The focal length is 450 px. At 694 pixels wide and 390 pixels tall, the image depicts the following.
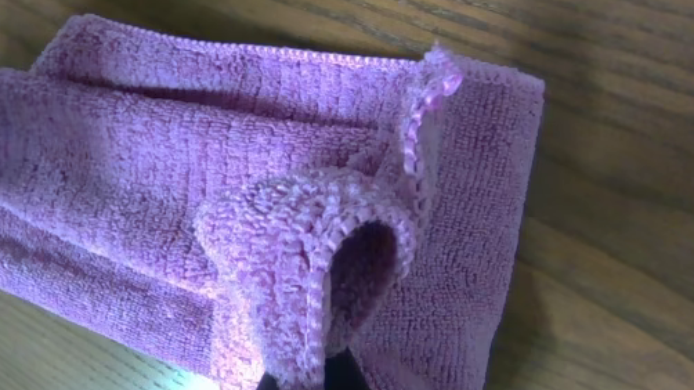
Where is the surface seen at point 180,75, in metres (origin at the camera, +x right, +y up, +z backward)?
(-0.060, 0.043, -0.157)

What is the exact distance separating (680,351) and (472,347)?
60mm

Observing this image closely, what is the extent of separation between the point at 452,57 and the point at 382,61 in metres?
0.022

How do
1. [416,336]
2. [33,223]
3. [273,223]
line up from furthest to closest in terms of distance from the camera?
[33,223], [416,336], [273,223]

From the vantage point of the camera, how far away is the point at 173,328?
156mm

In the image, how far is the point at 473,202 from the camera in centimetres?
14.4

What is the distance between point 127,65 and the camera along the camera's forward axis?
159mm

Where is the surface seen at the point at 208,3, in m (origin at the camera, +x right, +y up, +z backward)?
(-0.054, 0.073, -0.170)

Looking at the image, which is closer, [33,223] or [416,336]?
[416,336]

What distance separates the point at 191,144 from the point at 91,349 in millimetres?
105

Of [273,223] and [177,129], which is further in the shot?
[177,129]

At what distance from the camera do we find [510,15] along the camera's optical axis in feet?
0.492

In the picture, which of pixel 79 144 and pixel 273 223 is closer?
pixel 273 223

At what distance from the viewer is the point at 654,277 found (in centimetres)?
14.3

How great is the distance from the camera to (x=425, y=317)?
0.461 ft

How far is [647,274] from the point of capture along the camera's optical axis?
5.63 inches

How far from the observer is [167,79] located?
158mm

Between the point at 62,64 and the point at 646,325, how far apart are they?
218 mm

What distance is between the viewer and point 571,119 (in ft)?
0.481

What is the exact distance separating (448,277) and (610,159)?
6.1 centimetres

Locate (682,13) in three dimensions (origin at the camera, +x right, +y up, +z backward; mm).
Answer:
(97, 53, -142)

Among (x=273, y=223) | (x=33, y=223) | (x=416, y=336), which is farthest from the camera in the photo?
(x=33, y=223)
